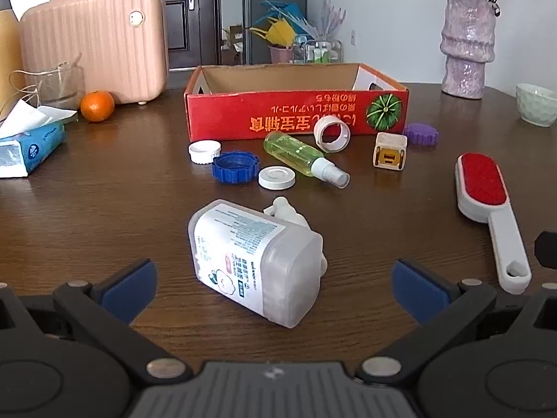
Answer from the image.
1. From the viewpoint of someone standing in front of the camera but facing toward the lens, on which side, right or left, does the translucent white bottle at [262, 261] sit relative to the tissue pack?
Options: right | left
left
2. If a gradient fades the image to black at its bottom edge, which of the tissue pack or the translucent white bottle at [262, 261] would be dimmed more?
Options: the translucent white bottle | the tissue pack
the translucent white bottle
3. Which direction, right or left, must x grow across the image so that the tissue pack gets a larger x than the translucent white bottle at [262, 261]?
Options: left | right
left
